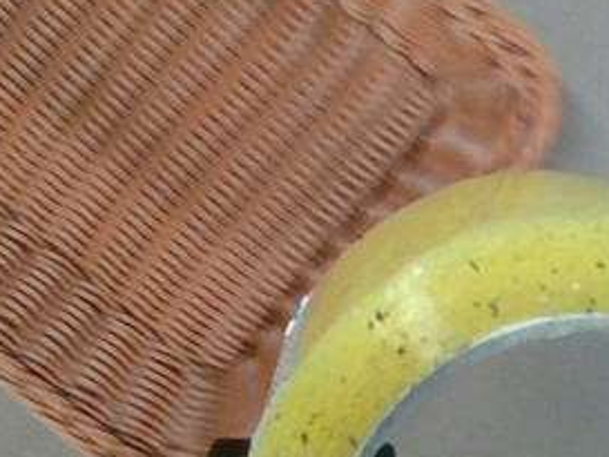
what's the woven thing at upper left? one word basket
depth of the empty basket located at x=39, y=99
Reply in plain English. Around 404 mm.
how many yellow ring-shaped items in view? just one
distance camera the tape located at x=527, y=257
Reply in plain English. Its depth is about 123 mm.
depth from camera for the surface at x=518, y=168
Reply in plain English. The camera is 318 mm from the surface at x=518, y=168.
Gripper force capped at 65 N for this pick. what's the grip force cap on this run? 65 N
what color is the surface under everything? plain gray
